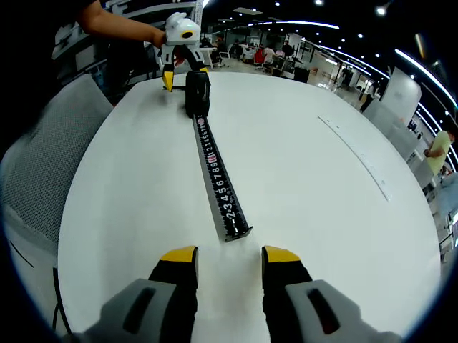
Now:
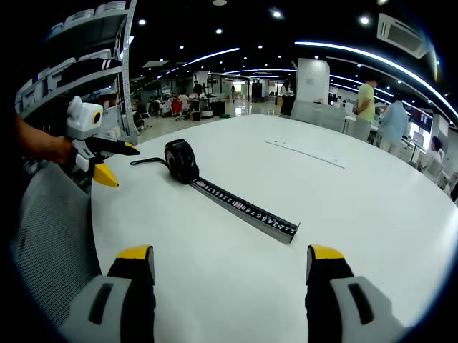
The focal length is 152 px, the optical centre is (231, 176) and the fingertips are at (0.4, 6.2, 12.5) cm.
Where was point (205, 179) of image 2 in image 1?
[207, 119]
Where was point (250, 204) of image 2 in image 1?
[222, 165]
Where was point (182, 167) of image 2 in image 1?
[194, 98]
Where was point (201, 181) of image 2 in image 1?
[203, 120]
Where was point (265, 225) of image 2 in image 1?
[215, 200]
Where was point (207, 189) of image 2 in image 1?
[201, 128]
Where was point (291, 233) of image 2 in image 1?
[235, 232]
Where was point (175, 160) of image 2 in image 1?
[190, 90]
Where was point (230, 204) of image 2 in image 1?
[205, 154]
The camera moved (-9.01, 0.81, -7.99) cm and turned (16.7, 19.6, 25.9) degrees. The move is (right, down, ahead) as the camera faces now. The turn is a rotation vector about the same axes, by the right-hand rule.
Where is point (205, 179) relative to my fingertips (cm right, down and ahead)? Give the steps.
Match in image 1: (207, 119)
Lens distortion: small
Without the rotation = (207, 119) rotated by (-16.7, -19.6, -25.9) degrees = (137, 190)
Disparity in x = 137 - 205 = -68 px
Pixels from centre = 137 - 231 = -94 px
Depth = (focal length · move right - pixels from centre · move ahead) / disparity = (152 · (-9.01) - (-94) · (-7.99)) / (-68) = (-1369.52 - 751.06) / (-68) = -2120.58 / (-68) = 31.2 cm
Right of the camera ≈ -5.5 cm
Down from the camera ≈ 0.7 cm
From the fingertips = (right, down, depth) - fingertips = (-5.5, 0.7, 31.2) - (0.4, 6.2, 12.5) = (-5.9, -5.5, 18.7) cm
Would the fingertips close on that exact spot? no
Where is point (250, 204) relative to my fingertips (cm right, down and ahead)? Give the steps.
Match in image 1: (222, 165)
Lens distortion: small
Without the rotation = (222, 165) rotated by (-16.7, -19.6, -25.9) degrees = (173, 228)
Disparity in x = 173 - 250 = -77 px
Pixels from centre = 173 - 231 = -58 px
Depth = (focal length · move right - pixels from centre · move ahead) / disparity = (152 · (-9.01) - (-58) · (-7.99)) / (-77) = (-1369.52 - 463.42) / (-77) = -1832.94 / (-77) = 23.8 cm
Right of the camera ≈ 3.1 cm
Down from the camera ≈ 4.6 cm
From the fingertips = (right, down, depth) - fingertips = (3.1, 4.6, 23.8) - (0.4, 6.2, 12.5) = (2.7, -1.6, 11.3) cm
Would the fingertips close on that exact spot? no
